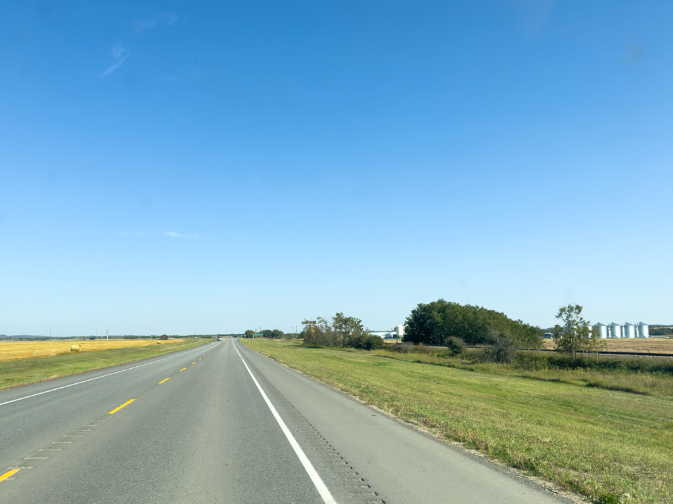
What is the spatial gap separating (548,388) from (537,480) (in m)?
25.9

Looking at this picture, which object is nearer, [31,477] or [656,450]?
[31,477]

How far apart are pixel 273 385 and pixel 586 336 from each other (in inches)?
1367

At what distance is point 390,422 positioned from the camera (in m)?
11.2

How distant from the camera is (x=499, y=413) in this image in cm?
1595

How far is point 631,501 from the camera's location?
549cm

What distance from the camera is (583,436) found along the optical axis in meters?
12.7

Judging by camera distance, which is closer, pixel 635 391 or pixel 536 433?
pixel 536 433

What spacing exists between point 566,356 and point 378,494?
142 feet

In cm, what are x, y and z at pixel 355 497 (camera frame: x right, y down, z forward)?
(25, 316, 546)

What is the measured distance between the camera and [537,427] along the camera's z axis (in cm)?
1291

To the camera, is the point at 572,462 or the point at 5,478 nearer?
the point at 5,478

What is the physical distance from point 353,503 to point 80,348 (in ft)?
250

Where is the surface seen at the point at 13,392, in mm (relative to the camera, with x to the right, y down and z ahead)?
(-13304, 5806, 17500)

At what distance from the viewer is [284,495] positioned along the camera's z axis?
18.1ft

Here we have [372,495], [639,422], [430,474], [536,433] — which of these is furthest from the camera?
[639,422]

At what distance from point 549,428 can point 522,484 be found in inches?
324

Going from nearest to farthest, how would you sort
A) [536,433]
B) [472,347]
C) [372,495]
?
[372,495] < [536,433] < [472,347]

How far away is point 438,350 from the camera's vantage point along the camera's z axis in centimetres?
6756

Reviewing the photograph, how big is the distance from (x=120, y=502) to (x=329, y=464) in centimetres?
314

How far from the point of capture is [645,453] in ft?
35.2

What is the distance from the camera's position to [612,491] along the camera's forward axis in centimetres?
584

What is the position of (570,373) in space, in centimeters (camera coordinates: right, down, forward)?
(2065, 1072, 3756)
